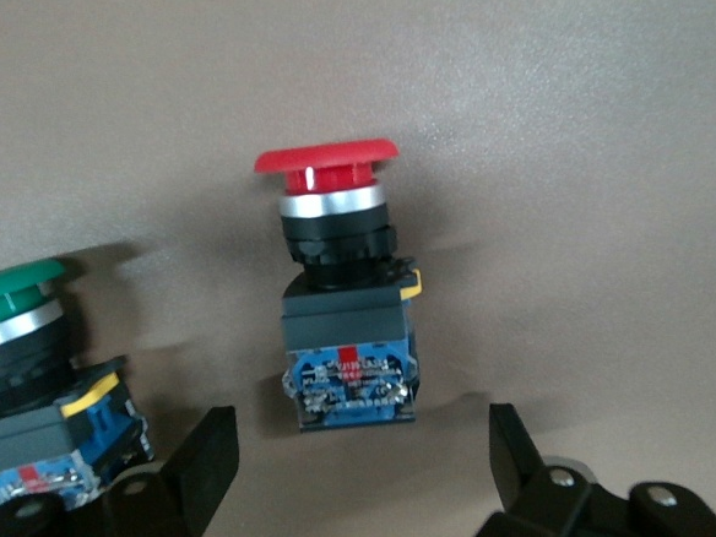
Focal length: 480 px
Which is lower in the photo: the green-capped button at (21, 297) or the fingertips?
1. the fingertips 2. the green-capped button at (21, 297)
1

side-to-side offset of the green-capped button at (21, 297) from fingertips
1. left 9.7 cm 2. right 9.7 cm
1

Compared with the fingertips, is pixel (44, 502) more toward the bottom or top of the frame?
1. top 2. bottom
2

